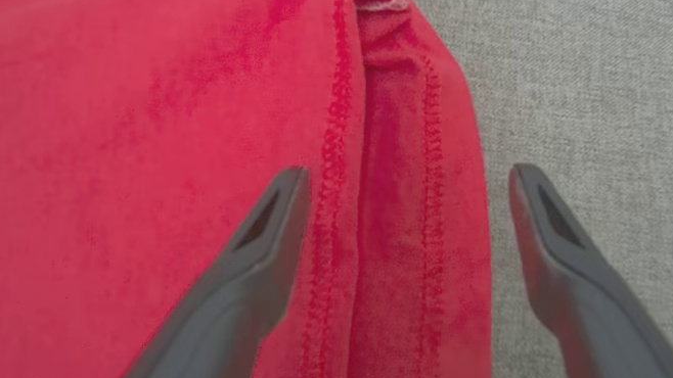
between point x=610, y=313 and point x=506, y=247 which is further from camera Point x=506, y=247.
What is the distance between the camera and point x=507, y=234? 12.2 cm.
how far the stitched hem near x=394, y=120 from point x=219, y=209 5.0 cm.
Need depth of point x=219, y=209 from the camera. 13.1 cm.
Say the depth of the stitched hem near x=394, y=120. 13.2 cm.
